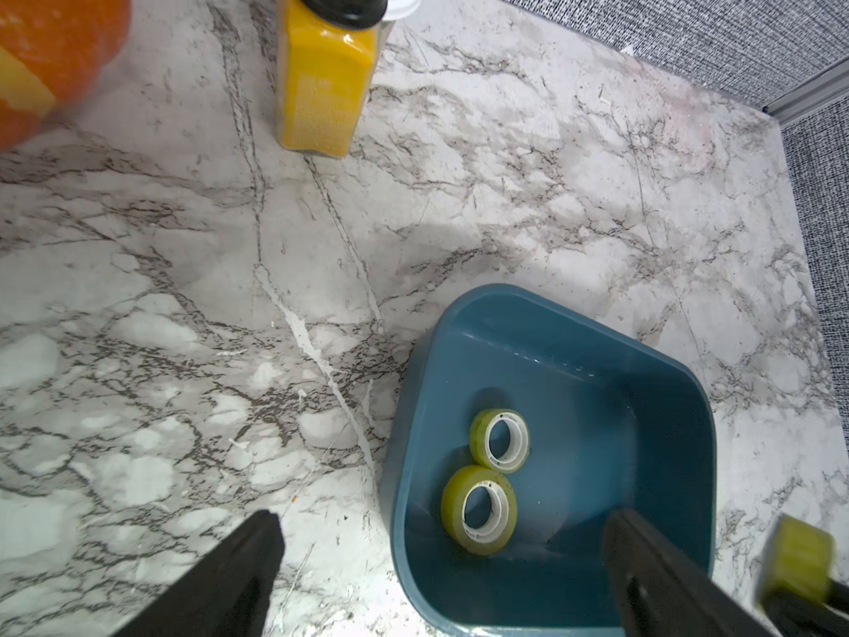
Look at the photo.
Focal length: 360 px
* **end effector aim correction toward the yellow bottle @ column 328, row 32 (cm; positive means left and up):** [4.5, 12.2]
* **TCP vertical move in camera frame for the pumpkin:** up
* **the yellow bottle distance along gripper axis (cm):** 12.0
* **the pumpkin sideways correction (cm; count left as positive):** 12.3
